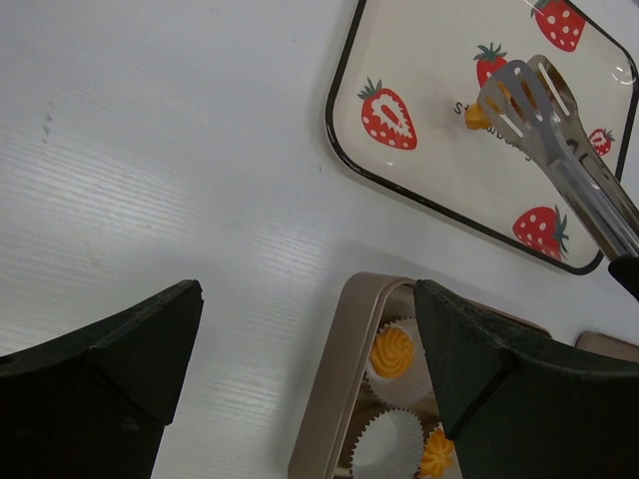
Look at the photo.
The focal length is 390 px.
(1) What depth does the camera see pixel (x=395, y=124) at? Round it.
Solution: approx. 33 cm
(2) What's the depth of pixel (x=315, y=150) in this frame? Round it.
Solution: approx. 30 cm
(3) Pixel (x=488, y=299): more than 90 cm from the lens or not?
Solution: no
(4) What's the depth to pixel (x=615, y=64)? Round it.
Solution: approx. 44 cm
